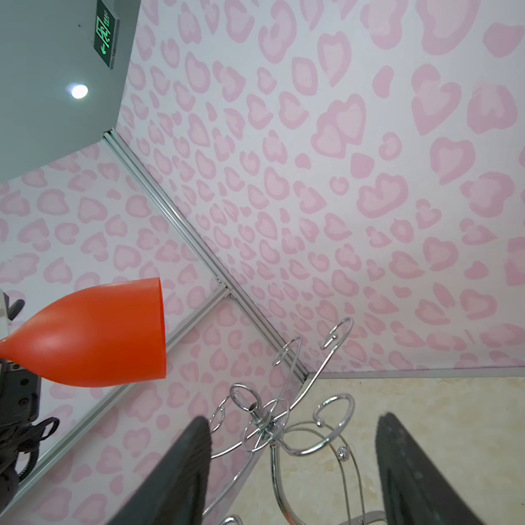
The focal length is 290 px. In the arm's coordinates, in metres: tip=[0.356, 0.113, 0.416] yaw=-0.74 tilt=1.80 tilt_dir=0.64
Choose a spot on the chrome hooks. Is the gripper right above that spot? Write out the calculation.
Chrome hooks: at (264, 428)
Where the gripper would land: below the picture
Error right in the picture ~ -0.095 m
Error up in the picture ~ 0.166 m
Picture right, in the arm's axes = (cos(yaw), sin(yaw)) = (cos(-0.74), sin(-0.74)) = (0.738, -0.674)
Picture up, in the arm's axes = (-sin(yaw), cos(yaw)) = (0.674, 0.738)
Move = error right * picture right + error up * picture up = -0.095 * (0.738, -0.674) + 0.166 * (0.674, 0.738) = (0.042, 0.187) m
New position = tip + move = (0.356, 0.113) + (0.042, 0.187) = (0.398, 0.300) m
Length of the move = sqrt(0.042**2 + 0.187**2) = 0.192 m
Lined up (within 0.02 m)? 0.192 >= 0.02, so no
